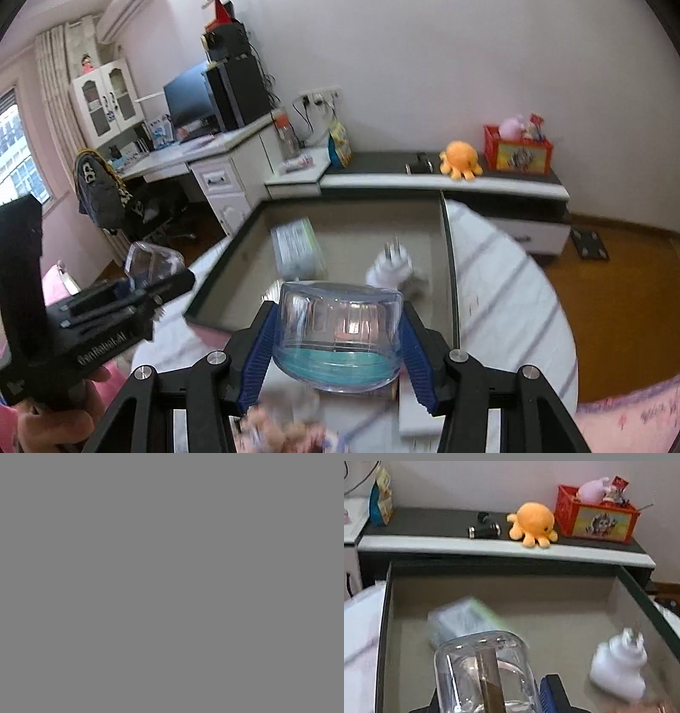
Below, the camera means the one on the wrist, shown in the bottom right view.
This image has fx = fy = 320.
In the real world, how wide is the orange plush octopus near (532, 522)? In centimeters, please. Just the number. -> 17.6
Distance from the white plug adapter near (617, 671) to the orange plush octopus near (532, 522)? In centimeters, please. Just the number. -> 94.2
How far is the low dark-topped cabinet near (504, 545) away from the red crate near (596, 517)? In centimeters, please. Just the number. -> 41.8
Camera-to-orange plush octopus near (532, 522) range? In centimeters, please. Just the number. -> 114.1
